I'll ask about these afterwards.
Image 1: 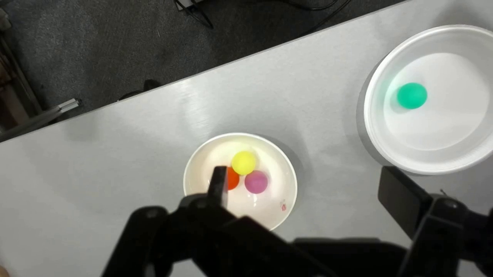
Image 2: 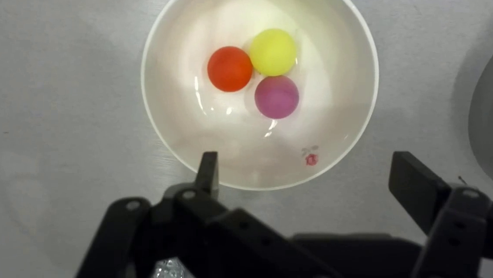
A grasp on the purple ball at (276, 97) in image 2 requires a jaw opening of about 4 centimetres.
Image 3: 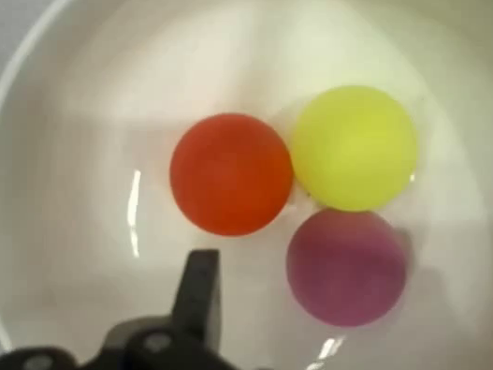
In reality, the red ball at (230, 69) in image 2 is 4 centimetres wide.
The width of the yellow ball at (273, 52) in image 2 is 4 centimetres.
